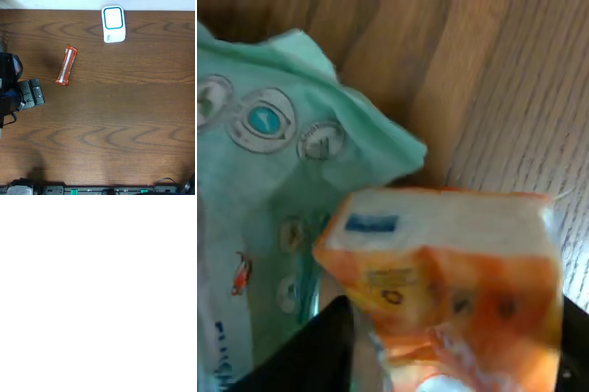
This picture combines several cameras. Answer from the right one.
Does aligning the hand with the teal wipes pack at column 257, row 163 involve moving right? Nope
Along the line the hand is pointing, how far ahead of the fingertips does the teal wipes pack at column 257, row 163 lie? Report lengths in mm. 9 mm
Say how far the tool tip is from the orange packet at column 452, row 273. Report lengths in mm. 29 mm
